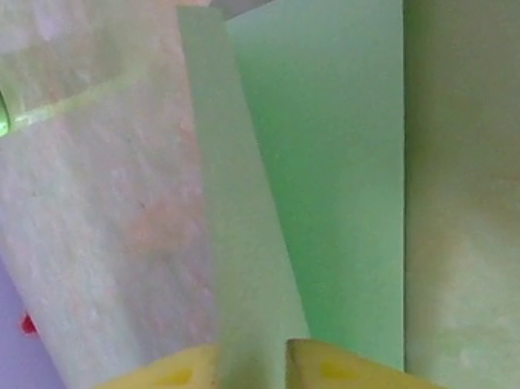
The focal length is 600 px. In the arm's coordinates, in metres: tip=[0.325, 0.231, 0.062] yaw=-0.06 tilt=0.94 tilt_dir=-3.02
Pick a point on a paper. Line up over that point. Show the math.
Paper: pixel (320, 53)
Spot straight below the gripper: (452, 234)
Error right in the picture ≈ -0.030 m
Error up in the picture ≈ 0.031 m
Picture right, in the arm's axes = (cos(yaw), sin(yaw)) = (cos(-0.06), sin(-0.06)) = (0.998, -0.060)
Picture up, in the arm's axes = (-sin(yaw), cos(yaw)) = (0.060, 0.998)
Move = error right × picture right + error up × picture up = -0.030 × (0.998, -0.060) + 0.031 × (0.060, 0.998) = (-0.028, 0.033) m
Target = tip + move = (0.325, 0.231) + (-0.028, 0.033) = (0.297, 0.264) m
Distance to move = √((-0.028)² + 0.033²) = 0.043 m
Lined up before moving (within 0.02 m)? 0.043 ≥ 0.02, so no
